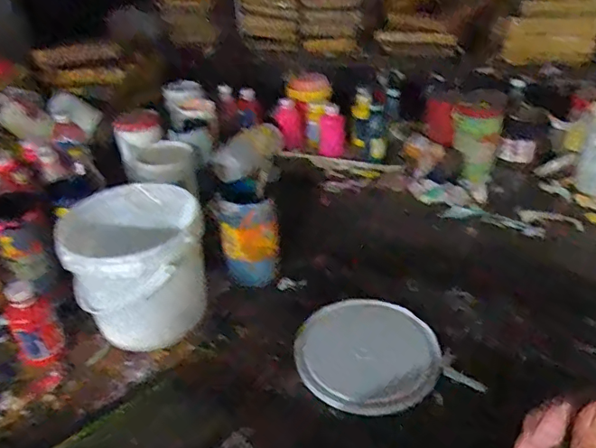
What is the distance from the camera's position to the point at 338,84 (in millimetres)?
1676

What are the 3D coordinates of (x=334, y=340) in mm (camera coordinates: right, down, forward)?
(53, 168, 731)

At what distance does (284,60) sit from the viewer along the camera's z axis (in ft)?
6.343

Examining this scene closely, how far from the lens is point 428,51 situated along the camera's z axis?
68.93 inches

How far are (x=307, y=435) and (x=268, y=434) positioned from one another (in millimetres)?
49

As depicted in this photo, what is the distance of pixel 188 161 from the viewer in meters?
1.043

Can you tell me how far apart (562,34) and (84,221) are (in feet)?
4.588

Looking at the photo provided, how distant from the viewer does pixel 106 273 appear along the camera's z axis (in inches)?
26.08

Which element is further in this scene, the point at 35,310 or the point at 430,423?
the point at 35,310

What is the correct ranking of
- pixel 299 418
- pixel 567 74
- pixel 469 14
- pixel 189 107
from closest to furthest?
pixel 299 418
pixel 189 107
pixel 567 74
pixel 469 14

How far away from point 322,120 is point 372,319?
0.598 metres

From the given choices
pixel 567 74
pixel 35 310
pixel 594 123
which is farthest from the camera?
pixel 567 74

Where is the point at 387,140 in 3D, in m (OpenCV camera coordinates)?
(0.203, -0.188, 1.146)

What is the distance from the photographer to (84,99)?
143.5 cm

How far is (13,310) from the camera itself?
2.343ft

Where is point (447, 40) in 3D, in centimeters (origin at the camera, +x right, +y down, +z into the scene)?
(51.1, -62.8, 173.6)

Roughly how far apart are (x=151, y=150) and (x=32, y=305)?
0.403 m

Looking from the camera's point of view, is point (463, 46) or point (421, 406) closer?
point (421, 406)

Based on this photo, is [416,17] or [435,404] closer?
[435,404]

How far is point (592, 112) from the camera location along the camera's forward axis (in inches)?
37.95

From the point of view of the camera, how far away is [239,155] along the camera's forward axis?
3.746 feet

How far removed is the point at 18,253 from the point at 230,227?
1.119 ft

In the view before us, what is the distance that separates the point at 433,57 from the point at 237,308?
1269mm
